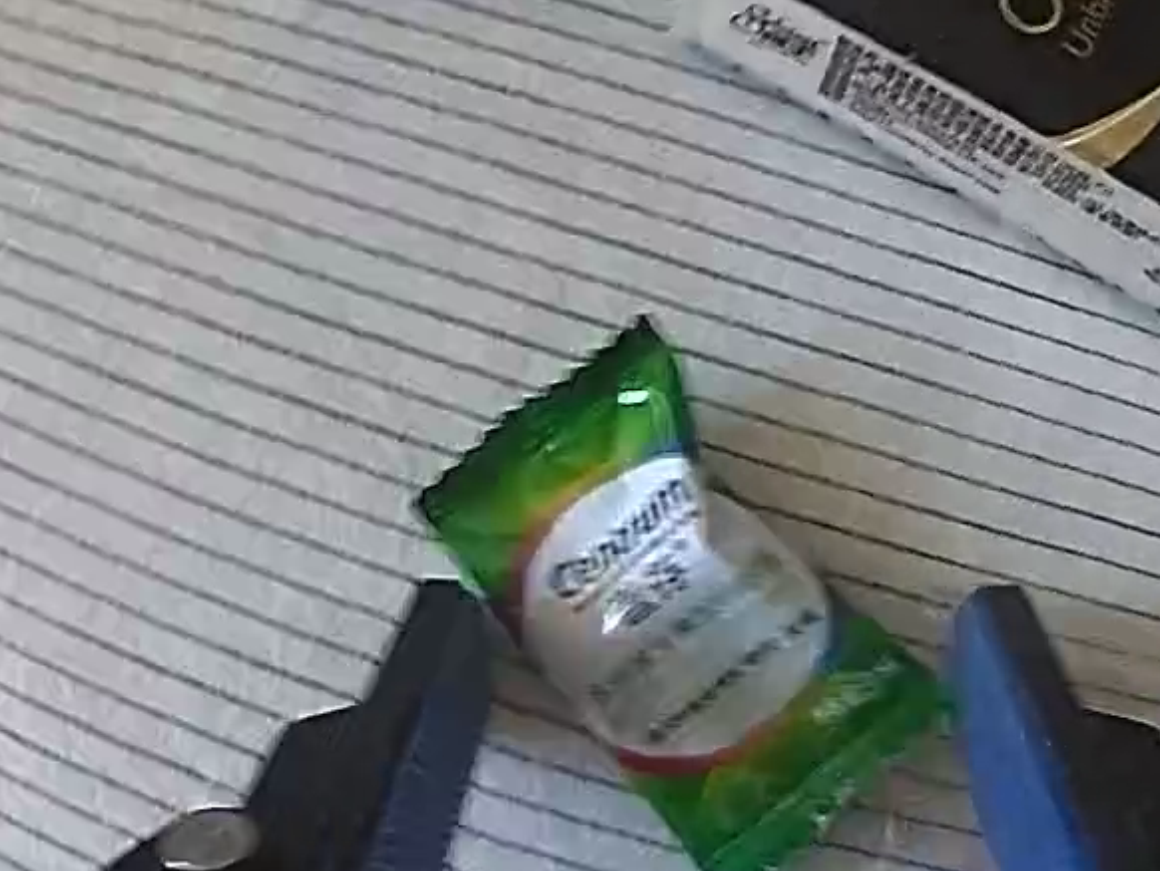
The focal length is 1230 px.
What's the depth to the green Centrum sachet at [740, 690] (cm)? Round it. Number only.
11
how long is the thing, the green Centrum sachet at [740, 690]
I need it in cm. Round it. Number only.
5
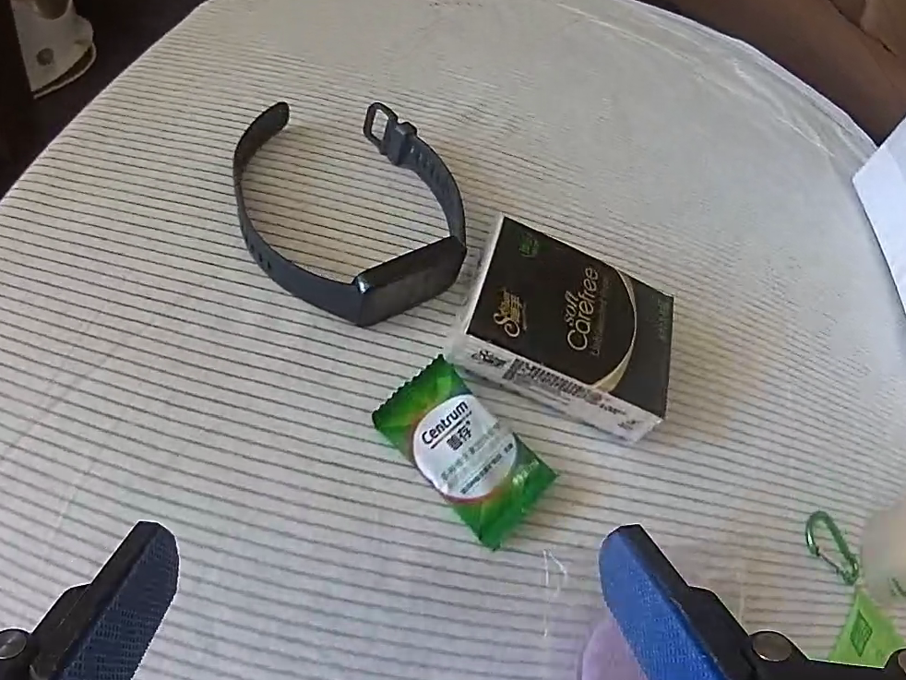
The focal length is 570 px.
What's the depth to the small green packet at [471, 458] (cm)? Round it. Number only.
17
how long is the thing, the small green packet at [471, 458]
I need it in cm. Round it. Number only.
6
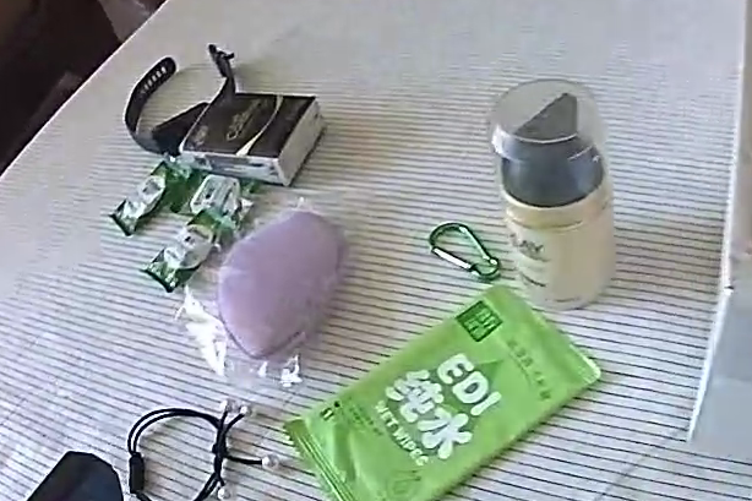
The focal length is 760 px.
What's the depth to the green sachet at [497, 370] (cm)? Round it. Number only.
32
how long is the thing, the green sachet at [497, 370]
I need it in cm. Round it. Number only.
12
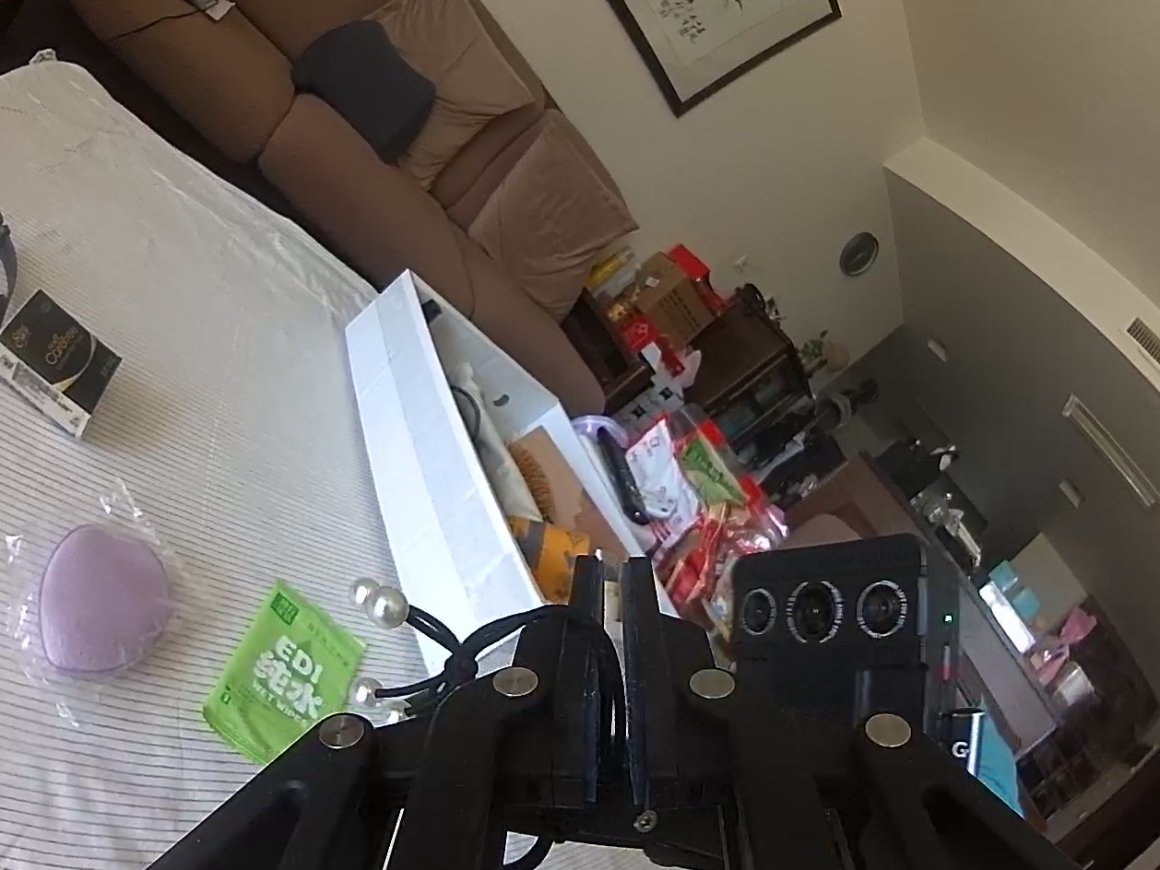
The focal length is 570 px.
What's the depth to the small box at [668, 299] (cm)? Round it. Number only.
248
